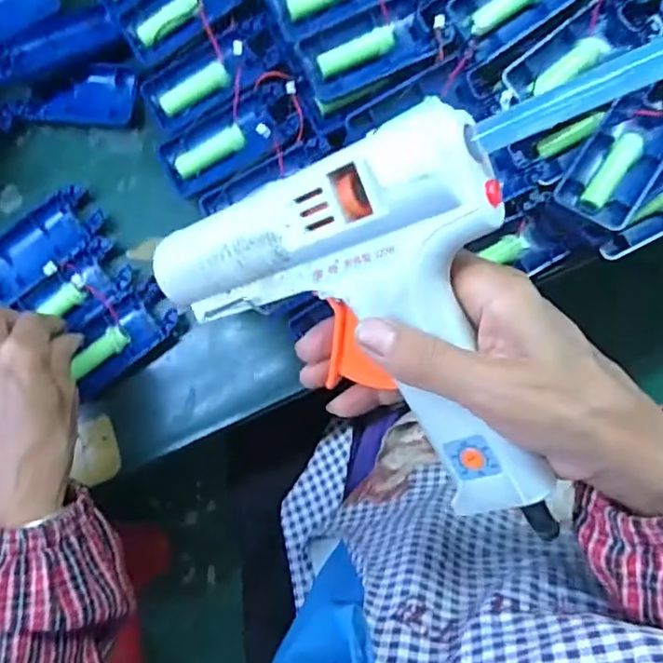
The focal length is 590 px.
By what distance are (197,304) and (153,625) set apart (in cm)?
100.0

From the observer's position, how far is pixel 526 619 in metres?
0.253

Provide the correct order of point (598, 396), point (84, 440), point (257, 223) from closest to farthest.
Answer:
1. point (598, 396)
2. point (257, 223)
3. point (84, 440)

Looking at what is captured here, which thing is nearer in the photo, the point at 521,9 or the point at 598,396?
the point at 598,396

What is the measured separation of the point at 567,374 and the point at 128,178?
0.331 m

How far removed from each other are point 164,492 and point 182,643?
0.274m

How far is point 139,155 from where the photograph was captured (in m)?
0.416

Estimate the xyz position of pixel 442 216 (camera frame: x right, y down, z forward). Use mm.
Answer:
(40, -41, 211)

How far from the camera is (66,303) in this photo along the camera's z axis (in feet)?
1.322

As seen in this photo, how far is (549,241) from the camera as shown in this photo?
0.384 metres

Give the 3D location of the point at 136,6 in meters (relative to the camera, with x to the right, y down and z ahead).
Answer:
(-0.133, -0.221, 0.403)

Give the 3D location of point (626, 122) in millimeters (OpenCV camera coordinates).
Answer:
(175, -124, 352)

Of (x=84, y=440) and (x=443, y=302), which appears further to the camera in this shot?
(x=84, y=440)

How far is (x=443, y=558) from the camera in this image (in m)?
0.343

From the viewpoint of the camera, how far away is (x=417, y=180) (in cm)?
20.4

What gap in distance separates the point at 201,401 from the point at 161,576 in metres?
0.838

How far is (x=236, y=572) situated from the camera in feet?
3.581

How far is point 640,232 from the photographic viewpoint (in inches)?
14.83

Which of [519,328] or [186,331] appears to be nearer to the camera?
[519,328]

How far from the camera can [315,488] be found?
1.638 feet

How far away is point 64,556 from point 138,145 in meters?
0.271

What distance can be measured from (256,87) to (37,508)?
0.285m

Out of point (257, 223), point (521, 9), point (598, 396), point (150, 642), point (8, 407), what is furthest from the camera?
point (150, 642)
